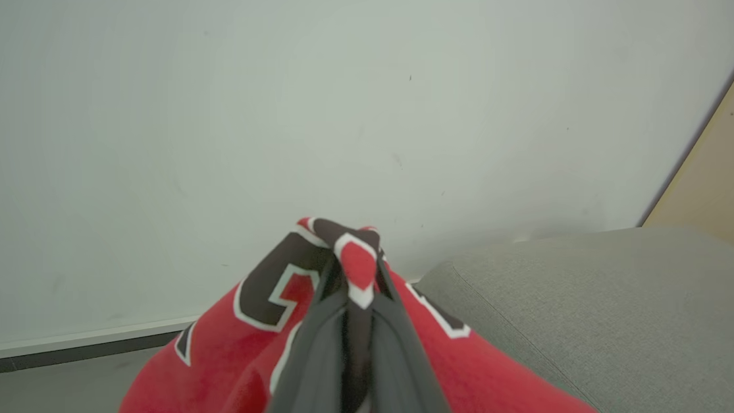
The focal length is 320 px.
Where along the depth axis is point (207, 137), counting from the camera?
51.6 centimeters
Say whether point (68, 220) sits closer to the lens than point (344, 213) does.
yes
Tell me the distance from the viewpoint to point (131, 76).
43.4 centimeters
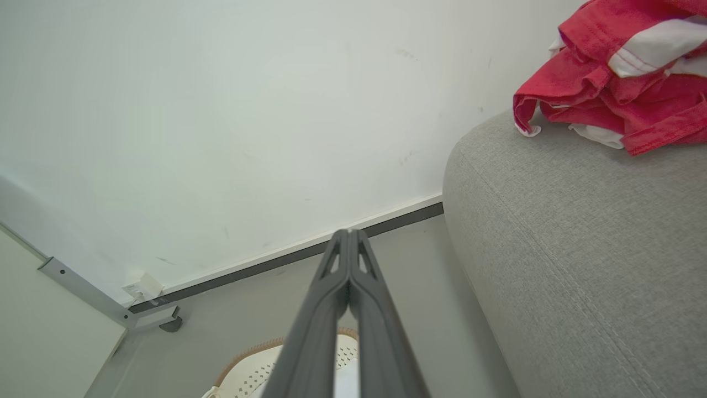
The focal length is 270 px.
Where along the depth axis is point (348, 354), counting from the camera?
47.4 centimeters
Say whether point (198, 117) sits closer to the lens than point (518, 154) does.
no
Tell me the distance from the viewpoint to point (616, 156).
22.3 centimeters
